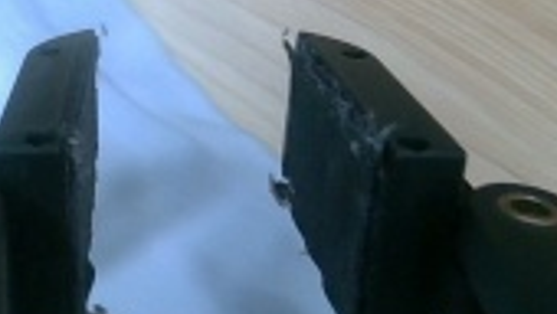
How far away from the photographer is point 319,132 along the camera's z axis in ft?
0.31

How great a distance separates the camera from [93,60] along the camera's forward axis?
98 millimetres

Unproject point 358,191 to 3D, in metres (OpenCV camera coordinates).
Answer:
(0.008, 0.003, 0.081)

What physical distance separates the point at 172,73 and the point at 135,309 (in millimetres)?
54

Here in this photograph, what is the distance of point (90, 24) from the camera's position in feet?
0.54

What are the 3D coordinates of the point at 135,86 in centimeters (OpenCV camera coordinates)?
(-3.3, -1.6, 16.2)

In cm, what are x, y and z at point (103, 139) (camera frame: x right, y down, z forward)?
(-3.9, -0.4, 15.5)

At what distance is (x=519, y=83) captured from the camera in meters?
0.18

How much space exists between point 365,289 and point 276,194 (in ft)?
0.26

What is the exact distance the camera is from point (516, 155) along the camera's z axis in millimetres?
175

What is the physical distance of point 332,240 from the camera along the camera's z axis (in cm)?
8.8

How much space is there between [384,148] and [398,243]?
1.0 cm

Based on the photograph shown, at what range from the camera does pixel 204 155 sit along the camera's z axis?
0.16 meters

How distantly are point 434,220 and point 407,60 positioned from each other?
0.11 m

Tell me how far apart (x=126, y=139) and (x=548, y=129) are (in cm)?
9.6

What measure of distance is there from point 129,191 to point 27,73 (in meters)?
0.07

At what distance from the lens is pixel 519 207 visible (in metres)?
0.08

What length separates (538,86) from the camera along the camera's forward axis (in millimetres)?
182
